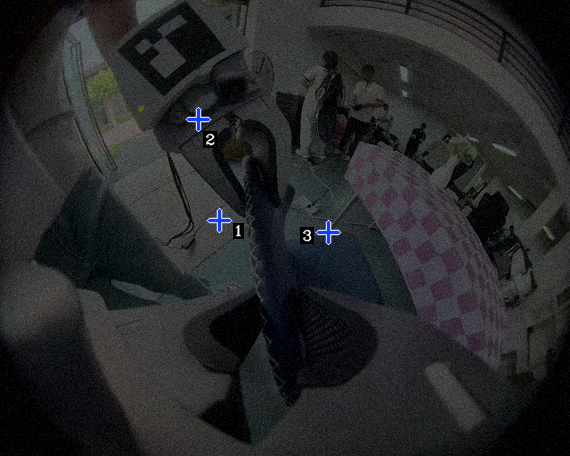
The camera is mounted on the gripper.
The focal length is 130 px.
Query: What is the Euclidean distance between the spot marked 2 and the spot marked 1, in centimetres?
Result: 109.4 centimeters
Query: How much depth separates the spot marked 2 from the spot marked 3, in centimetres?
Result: 107.7 centimeters
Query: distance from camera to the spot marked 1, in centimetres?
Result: 106.7 centimeters
